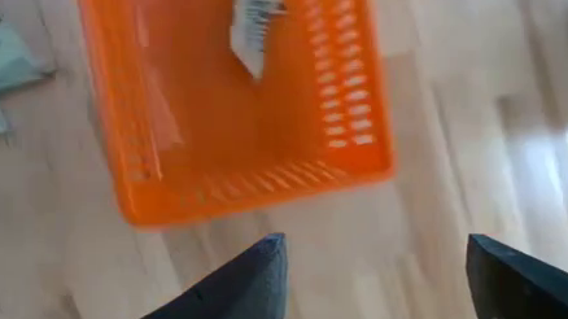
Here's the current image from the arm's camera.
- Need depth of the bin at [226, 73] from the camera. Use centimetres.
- approximately 22.0 centimetres
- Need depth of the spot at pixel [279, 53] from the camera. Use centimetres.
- approximately 22.5 centimetres
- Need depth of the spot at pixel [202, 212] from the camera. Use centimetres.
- approximately 16.4 centimetres
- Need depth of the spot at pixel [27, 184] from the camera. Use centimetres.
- approximately 19.9 centimetres
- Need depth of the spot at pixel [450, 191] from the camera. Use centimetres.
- approximately 25.3 centimetres
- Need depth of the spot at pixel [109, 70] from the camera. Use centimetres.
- approximately 16.3 centimetres
